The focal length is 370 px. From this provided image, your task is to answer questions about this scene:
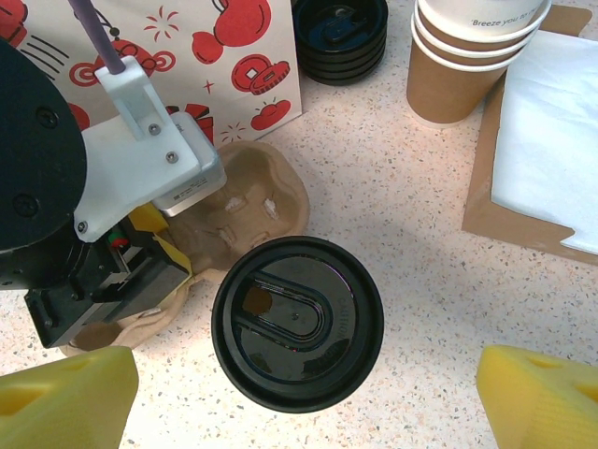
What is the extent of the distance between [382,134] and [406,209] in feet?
0.261

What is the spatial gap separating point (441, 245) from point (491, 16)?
16.8 centimetres

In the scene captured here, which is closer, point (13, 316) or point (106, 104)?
point (106, 104)

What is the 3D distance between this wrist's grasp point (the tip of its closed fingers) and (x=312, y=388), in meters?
0.089

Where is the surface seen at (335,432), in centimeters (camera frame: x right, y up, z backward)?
(2.6, -14.9, -26.5)

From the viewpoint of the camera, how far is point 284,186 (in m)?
0.295

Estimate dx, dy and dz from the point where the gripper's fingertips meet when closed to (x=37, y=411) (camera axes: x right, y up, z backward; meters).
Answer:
(-0.046, 0.004, 0.031)

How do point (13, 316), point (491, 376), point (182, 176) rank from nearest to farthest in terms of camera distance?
point (491, 376) < point (182, 176) < point (13, 316)

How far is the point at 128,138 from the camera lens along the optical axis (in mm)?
174

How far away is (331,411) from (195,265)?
0.486 ft

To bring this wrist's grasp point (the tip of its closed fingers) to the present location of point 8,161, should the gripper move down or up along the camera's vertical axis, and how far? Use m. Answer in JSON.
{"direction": "up", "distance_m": 0.052}

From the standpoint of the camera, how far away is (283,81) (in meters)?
0.313

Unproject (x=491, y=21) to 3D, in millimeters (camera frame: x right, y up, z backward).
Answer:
(118, 129, -225)

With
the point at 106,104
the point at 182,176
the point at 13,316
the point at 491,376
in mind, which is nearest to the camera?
the point at 491,376

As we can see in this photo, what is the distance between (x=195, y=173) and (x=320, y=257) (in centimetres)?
7.5

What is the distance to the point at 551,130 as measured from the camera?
0.304 metres

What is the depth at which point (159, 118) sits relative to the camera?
0.178m

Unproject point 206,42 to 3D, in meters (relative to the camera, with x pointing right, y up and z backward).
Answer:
(-0.063, 0.125, -0.246)

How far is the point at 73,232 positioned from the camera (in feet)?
0.574

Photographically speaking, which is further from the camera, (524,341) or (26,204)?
(524,341)

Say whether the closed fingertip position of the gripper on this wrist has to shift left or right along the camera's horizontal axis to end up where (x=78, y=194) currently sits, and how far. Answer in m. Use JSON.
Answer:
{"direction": "left", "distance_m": 0.069}

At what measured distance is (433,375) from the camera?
0.274 m

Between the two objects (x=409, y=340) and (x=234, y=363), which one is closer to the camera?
(x=234, y=363)

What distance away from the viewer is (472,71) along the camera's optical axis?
10.32 inches

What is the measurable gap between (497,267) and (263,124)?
24.0cm

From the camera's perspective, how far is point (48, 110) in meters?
0.105

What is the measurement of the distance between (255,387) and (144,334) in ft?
0.401
